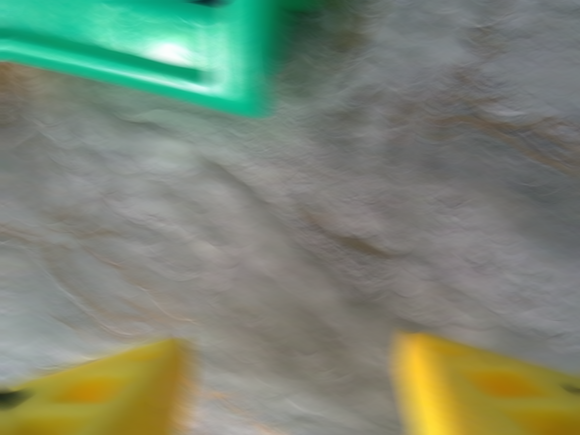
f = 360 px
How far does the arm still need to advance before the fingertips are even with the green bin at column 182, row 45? 1.8 inches
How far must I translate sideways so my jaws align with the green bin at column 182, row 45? Left: 1.3 inches
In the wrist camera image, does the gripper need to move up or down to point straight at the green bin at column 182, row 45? Up
